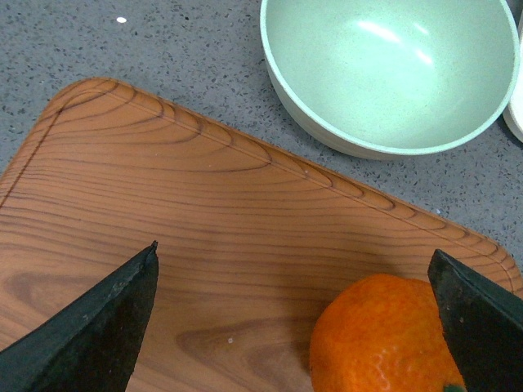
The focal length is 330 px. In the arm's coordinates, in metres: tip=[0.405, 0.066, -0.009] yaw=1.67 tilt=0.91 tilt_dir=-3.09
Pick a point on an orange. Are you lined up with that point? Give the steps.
Orange: pixel (381, 338)
Going straight down, the gripper lands at: (266, 291)
Error right in the picture ≈ 0.035 m
Error up in the picture ≈ -0.023 m
Picture right, in the arm's axes = (cos(yaw), sin(yaw)) = (cos(1.67), sin(1.67)) = (-0.099, 0.995)
Picture up, in the arm's axes = (-sin(yaw), cos(yaw)) = (-0.995, -0.099)
Move = error right × picture right + error up × picture up = 0.035 × (-0.099, 0.995) + (-0.023) × (-0.995, -0.099) = (0.019, 0.037) m
Goal = tip + move = (0.405, 0.066) + (0.019, 0.037) = (0.424, 0.103) m
Distance to move = √(0.019² + 0.037²) = 0.042 m
Lined up (within 0.02 m)? 0.042 ≥ 0.02, so no
